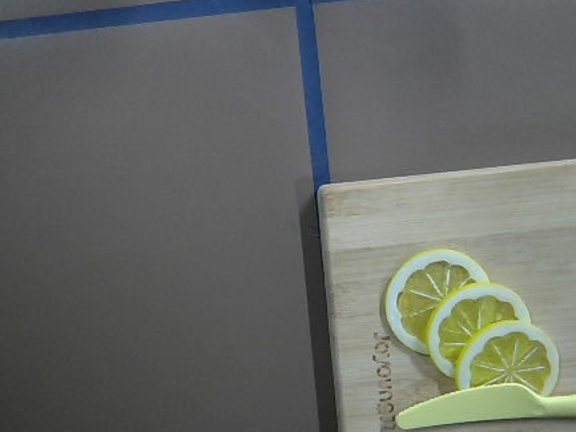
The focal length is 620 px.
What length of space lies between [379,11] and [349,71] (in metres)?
0.038

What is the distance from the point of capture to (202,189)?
0.357 m

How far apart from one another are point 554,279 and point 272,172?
0.563 feet

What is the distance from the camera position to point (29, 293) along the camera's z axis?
356 millimetres

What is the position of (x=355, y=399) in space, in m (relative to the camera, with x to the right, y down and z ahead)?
(0.039, 0.106, 0.362)

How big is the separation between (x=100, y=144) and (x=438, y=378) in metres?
0.237

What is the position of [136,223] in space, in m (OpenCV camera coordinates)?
(-0.088, 0.005, 0.356)

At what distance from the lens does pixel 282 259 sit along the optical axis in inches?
14.27

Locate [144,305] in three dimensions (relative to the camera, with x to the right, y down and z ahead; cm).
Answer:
(-8.4, 5.2, 36.0)

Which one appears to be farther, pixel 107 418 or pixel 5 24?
pixel 107 418

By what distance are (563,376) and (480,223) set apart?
4.03 inches

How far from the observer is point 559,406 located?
1.187 feet

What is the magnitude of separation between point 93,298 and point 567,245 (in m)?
0.273

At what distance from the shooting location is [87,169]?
352 mm

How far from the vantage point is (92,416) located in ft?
1.194

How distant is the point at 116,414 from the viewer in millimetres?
365

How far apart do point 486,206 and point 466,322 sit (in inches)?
2.60

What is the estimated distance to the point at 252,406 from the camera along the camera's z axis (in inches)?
14.51

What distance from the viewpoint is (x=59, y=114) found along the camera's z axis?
34.8 centimetres
